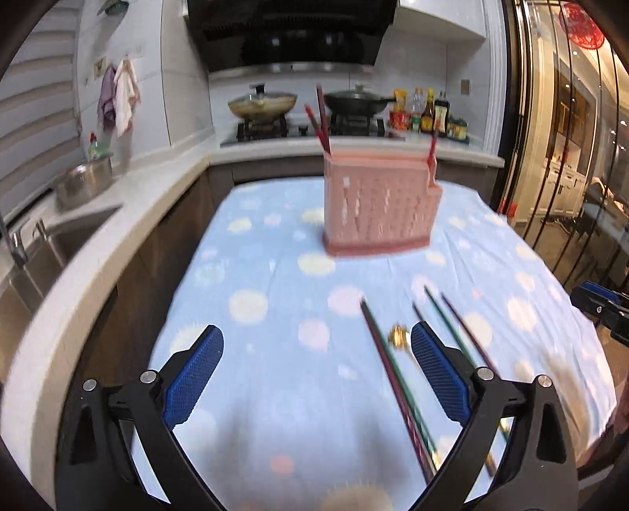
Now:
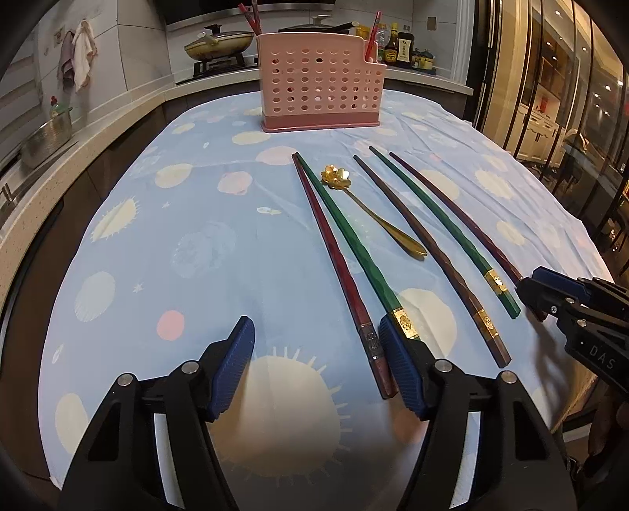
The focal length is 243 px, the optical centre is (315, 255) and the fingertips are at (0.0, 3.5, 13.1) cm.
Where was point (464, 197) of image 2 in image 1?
[495, 341]
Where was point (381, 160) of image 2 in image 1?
[434, 307]
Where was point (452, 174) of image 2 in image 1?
[489, 313]
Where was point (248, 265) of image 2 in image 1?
[338, 425]
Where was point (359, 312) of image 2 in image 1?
[423, 458]
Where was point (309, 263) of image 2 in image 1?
[384, 425]
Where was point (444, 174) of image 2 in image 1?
[483, 315]
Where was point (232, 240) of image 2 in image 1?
[322, 401]
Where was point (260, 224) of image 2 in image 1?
[343, 387]
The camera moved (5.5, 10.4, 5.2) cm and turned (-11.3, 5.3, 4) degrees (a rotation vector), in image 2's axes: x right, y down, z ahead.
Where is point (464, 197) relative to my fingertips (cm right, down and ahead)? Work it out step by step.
Same point in image 1: (495, 341)
Lens distortion: too large to triangulate
Estimated depth ≈ 21.2 cm
Right of the camera ≈ 15.5 cm
Down from the camera ≈ -6.1 cm
From the fingertips = (right, down, depth) - fingertips = (15.5, -6.1, 21.2) - (0.0, 3.5, 13.1) = (15.5, -9.6, 8.1) cm
Would the fingertips close on that exact spot? no
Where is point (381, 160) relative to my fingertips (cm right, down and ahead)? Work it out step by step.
Same point in image 1: (434, 307)
Lens distortion: too large to triangulate
Estimated depth ≈ 24.9 cm
Right of the camera ≈ 7.4 cm
Down from the camera ≈ -10.5 cm
From the fingertips = (right, down, depth) - fingertips = (7.4, -10.5, 24.9) - (0.0, 3.5, 13.1) = (7.4, -14.0, 11.8) cm
Would the fingertips close on that exact spot? no
